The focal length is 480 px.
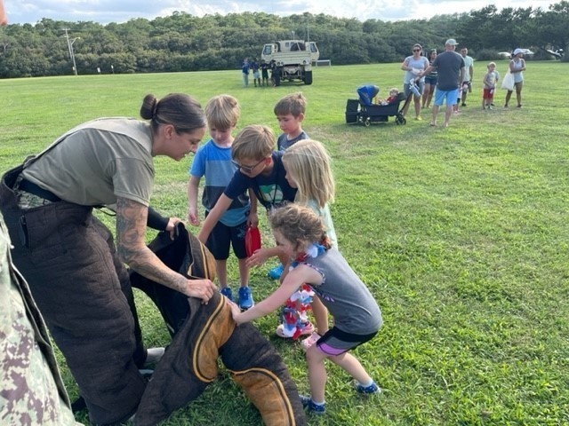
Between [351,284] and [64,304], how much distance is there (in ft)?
4.44

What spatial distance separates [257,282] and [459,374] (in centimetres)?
170

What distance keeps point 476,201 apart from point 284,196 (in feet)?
10.9

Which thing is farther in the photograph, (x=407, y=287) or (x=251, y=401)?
(x=407, y=287)

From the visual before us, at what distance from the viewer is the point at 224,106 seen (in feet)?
10.1

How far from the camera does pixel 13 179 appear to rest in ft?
7.07

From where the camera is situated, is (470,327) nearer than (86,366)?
No

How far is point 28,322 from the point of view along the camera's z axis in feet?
3.96

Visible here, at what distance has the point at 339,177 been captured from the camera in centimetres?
657

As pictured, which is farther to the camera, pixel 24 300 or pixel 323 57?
pixel 323 57

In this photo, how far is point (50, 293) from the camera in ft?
7.18

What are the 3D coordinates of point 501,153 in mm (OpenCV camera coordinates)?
(3413, -928, 7480)

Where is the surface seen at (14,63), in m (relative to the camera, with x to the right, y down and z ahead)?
(-31.68, -17.59, 55.94)

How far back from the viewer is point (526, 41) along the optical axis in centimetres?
5462

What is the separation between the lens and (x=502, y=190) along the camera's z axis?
228 inches

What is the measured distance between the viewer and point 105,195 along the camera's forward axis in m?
2.16

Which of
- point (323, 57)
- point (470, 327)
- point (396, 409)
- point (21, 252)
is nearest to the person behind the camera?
point (21, 252)

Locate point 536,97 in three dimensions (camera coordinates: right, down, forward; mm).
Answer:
(7539, -3470, 14250)

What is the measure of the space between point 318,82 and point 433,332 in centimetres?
2378

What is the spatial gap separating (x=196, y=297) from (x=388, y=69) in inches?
1471

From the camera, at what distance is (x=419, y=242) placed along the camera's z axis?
439 cm

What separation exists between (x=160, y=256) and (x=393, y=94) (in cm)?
838

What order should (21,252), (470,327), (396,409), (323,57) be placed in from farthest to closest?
(323,57) > (470,327) > (396,409) > (21,252)
